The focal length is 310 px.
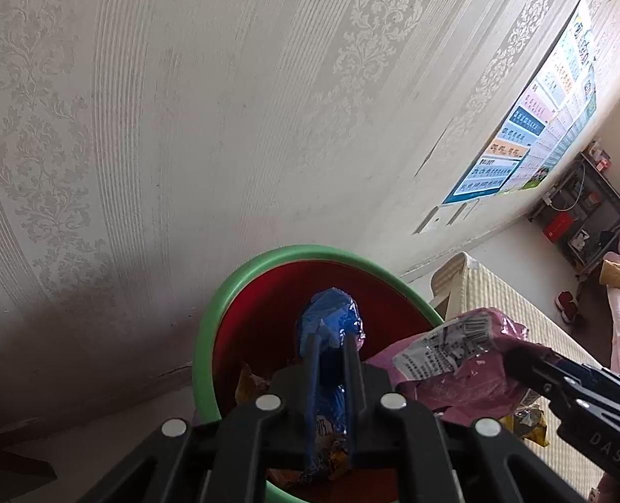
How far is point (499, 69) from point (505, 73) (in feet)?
0.092

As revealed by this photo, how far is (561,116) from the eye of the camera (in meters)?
0.676

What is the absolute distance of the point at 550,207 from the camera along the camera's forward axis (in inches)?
75.05

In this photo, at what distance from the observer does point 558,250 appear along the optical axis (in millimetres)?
1912

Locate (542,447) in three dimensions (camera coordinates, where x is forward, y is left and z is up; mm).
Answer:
(241, -287, -245)

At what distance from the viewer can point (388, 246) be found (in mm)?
661

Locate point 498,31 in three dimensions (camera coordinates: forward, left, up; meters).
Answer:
(0.266, -0.236, 0.293)

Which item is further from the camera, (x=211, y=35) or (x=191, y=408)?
(x=191, y=408)

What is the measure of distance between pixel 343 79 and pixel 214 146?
0.420ft

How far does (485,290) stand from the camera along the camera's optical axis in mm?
397

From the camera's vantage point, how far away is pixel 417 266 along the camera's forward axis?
0.983 meters

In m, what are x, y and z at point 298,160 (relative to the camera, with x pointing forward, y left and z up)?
(0.304, 0.013, 0.093)

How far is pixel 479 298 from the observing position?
0.378 m

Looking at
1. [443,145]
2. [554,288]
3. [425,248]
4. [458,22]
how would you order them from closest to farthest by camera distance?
[458,22]
[443,145]
[425,248]
[554,288]

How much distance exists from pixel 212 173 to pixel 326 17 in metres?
0.162

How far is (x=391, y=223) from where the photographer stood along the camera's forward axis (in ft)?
1.873

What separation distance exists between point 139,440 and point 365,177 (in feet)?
2.159

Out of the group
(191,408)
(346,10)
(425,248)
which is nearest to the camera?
(346,10)

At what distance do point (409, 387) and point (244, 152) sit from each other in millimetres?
228

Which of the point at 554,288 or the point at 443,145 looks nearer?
the point at 443,145

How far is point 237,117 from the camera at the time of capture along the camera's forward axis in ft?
0.737

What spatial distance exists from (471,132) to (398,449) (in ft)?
1.755

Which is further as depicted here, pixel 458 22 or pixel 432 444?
pixel 458 22
